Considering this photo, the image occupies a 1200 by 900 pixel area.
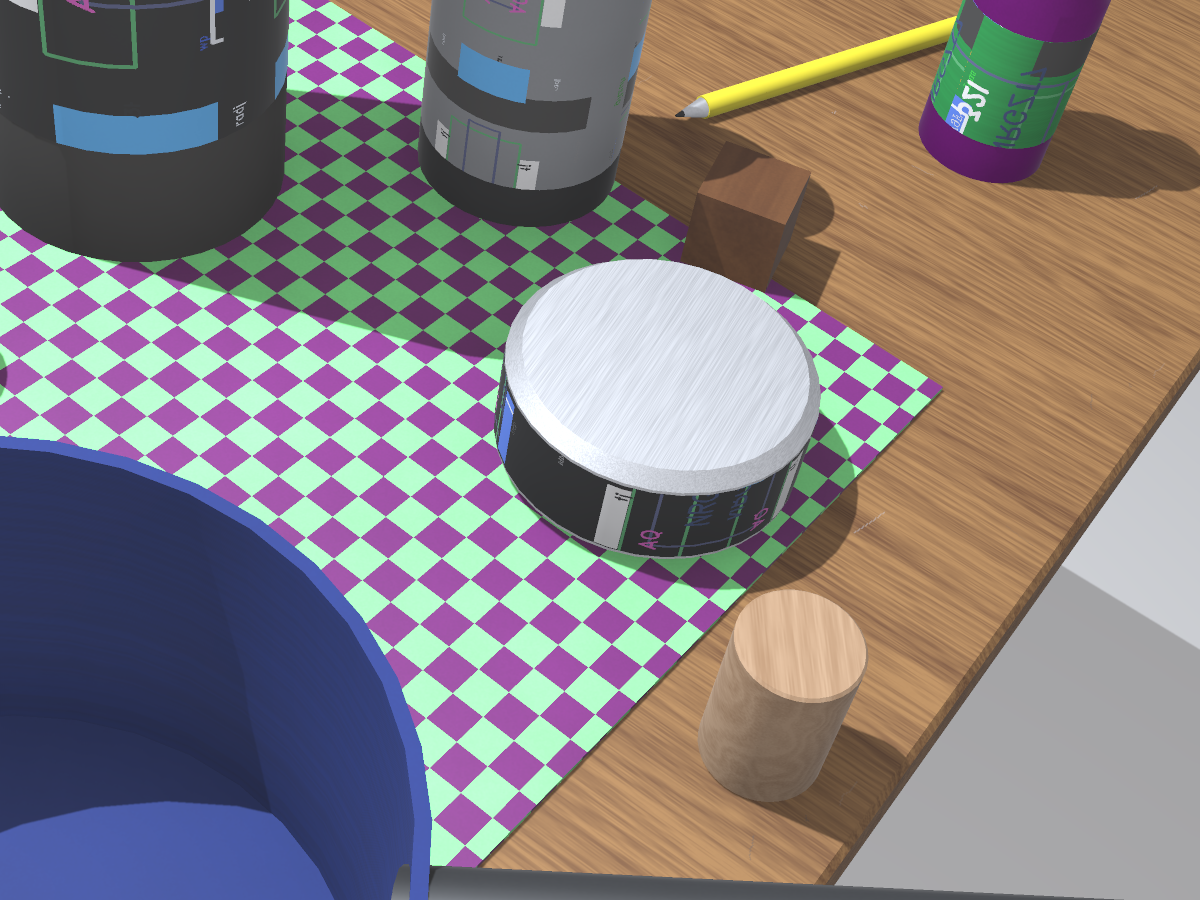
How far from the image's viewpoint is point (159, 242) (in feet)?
1.686

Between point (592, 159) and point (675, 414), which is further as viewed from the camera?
point (592, 159)

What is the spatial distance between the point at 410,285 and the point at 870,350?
13.8 centimetres

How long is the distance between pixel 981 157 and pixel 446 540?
0.243 meters

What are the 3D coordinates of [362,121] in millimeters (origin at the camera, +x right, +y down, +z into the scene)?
(-76, -105, 574)

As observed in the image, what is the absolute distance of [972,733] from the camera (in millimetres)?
1485

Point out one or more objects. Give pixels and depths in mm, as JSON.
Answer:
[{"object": "cylinder", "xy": [781, 694], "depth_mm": 400}, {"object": "can", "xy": [654, 408], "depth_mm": 462}]

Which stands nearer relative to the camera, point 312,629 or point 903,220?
point 312,629

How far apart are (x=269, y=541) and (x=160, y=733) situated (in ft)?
0.298

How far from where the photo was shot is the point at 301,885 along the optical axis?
394mm

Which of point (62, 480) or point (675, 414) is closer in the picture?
point (62, 480)

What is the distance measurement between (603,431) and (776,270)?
0.129 metres

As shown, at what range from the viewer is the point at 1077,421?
1.757 ft

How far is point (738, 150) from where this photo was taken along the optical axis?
0.549m

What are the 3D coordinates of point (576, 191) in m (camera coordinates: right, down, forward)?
(-0.007, -0.079, 0.549)

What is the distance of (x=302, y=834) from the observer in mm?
396

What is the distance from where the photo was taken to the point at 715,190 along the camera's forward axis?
53.5 centimetres

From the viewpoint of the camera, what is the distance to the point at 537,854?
0.414 meters
